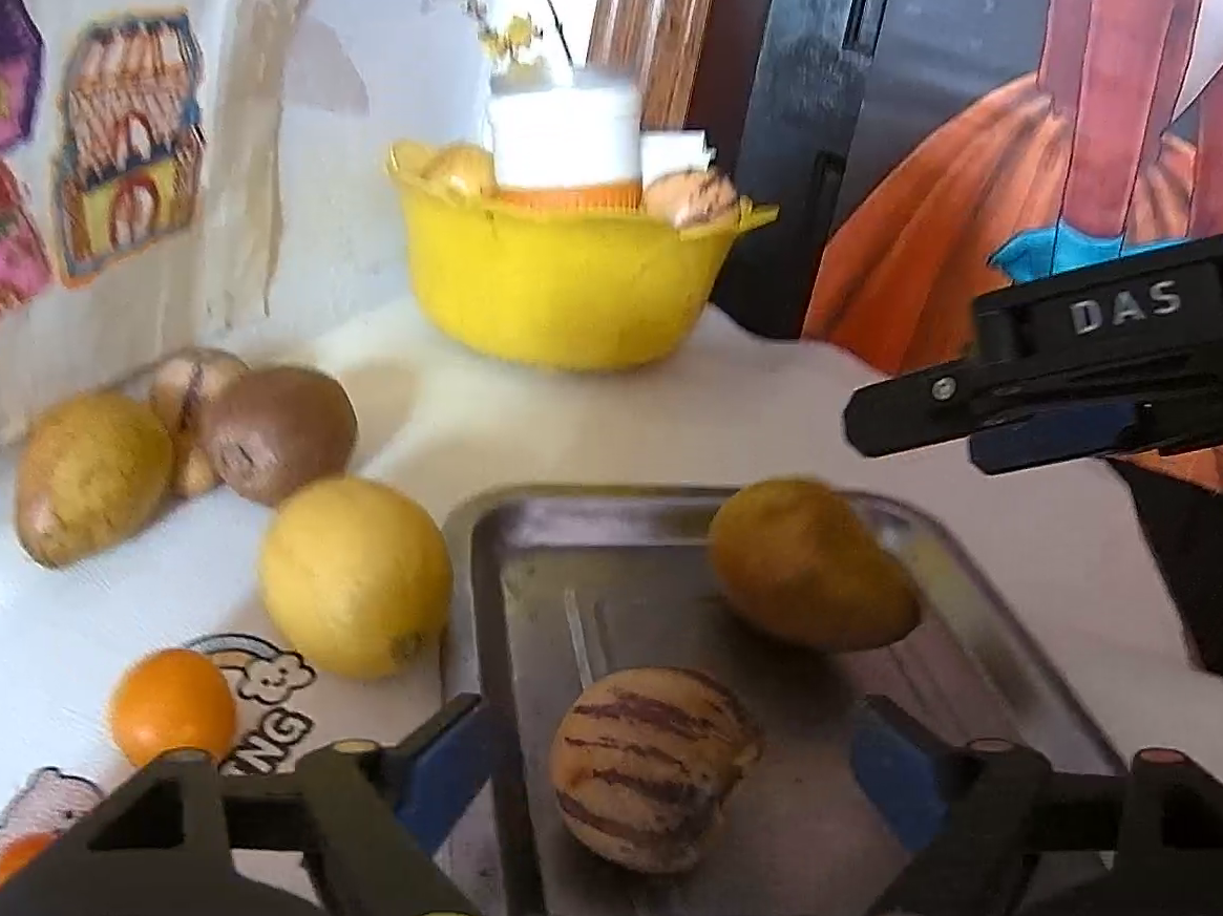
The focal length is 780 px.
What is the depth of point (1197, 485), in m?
0.739
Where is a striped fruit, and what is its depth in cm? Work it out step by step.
Location: (650, 755)
Opposite edges: (565, 715), (723, 805)
Apparent size = √((723 − 565)² + (805 − 715)²) = 182 px
Actual size ≈ 4.0 cm
Depth = focal length × actual size ÷ apparent size = 780 × 4.0 ÷ 182 = 17.1 cm
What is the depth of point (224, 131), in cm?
26.7
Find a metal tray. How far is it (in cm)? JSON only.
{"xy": [573, 586], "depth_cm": 26.7}
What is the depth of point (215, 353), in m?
0.279
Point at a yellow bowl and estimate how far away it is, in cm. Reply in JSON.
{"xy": [533, 286], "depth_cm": 35.3}
